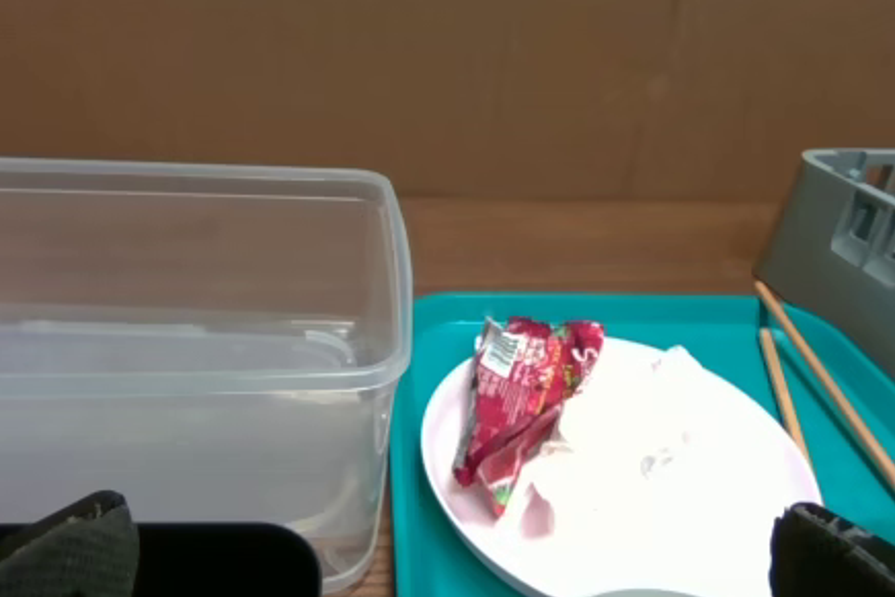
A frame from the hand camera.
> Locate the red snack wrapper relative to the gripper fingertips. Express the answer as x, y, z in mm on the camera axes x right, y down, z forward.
(42, 2, 260)
